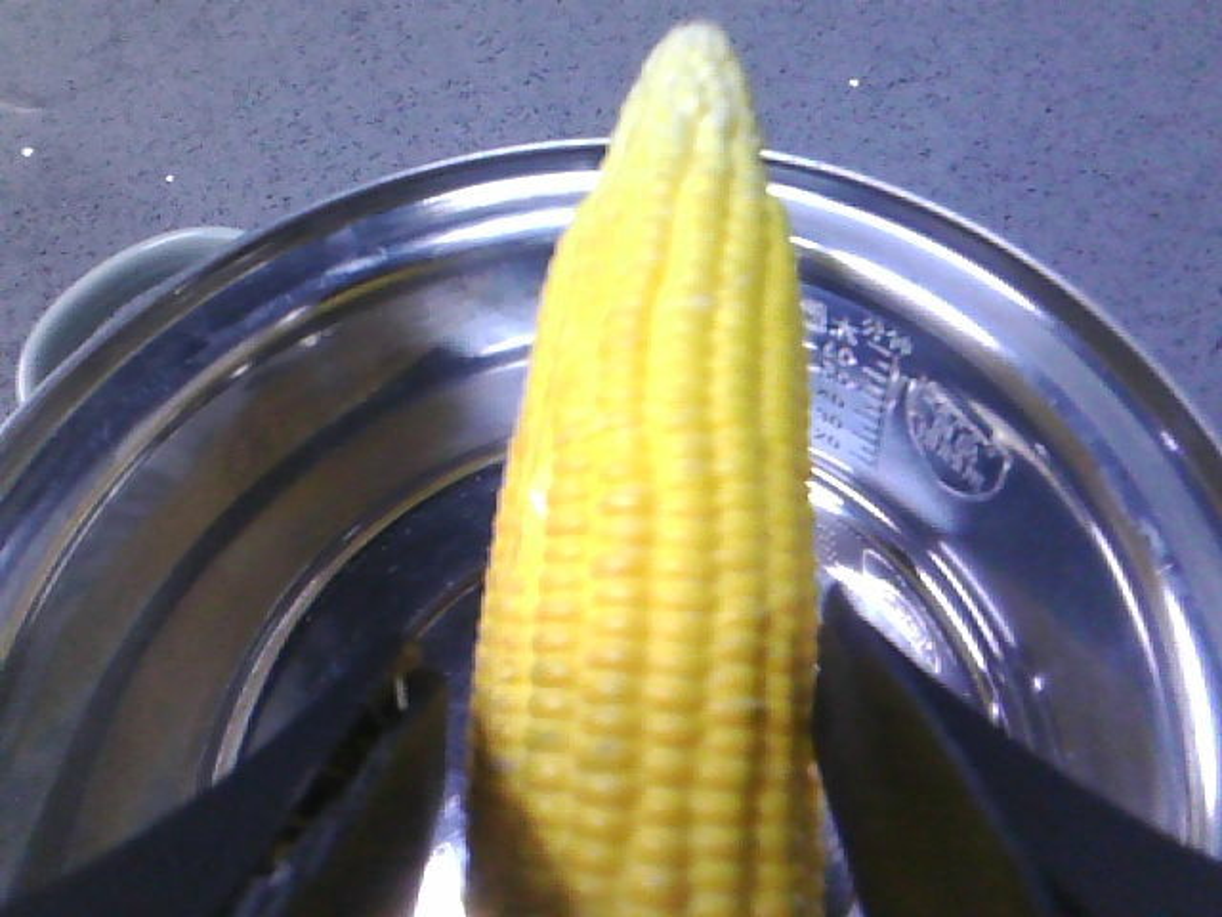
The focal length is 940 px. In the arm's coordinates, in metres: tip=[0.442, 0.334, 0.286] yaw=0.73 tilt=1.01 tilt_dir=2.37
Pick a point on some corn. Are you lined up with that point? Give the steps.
Corn: pixel (642, 759)
Spot straight below the gripper: (629, 694)
Offset right in the image ≈ 0.003 m
Offset up in the image ≈ -0.012 m
Image right, in the arm's axes = (cos(yaw), sin(yaw)) = (cos(0.73), sin(0.73)) = (0.745, 0.667)
Image up, in the arm's axes = (-sin(yaw), cos(yaw)) = (-0.667, 0.745)
Move = offset right · image right + offset up · image up = 0.003 · (0.745, 0.667) + (-0.012) · (-0.667, 0.745) = (0.010, -0.007) m
Goal = tip + move = (0.442, 0.334) + (0.010, -0.007) = (0.452, 0.327) m
Length of the move = √(0.010² + (-0.007)²) = 0.012 m
Lined up (within 0.02 m)? 0.012 < 0.02, so yes
